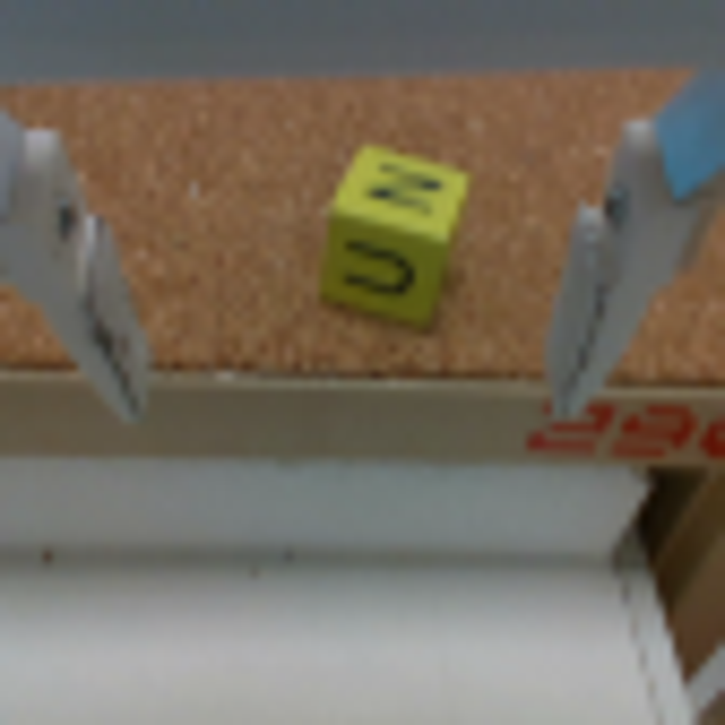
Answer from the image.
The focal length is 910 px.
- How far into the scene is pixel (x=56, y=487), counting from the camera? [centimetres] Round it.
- Somewhere near 31 centimetres.
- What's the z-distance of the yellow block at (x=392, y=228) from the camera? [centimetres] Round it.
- Depth: 26 centimetres.
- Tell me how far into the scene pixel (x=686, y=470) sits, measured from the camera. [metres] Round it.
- The camera is 0.36 metres from pixel (x=686, y=470).
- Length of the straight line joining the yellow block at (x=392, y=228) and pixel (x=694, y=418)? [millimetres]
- 114 millimetres or so.
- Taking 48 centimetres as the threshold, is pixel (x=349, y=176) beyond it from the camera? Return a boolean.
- false
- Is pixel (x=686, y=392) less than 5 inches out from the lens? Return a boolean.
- false
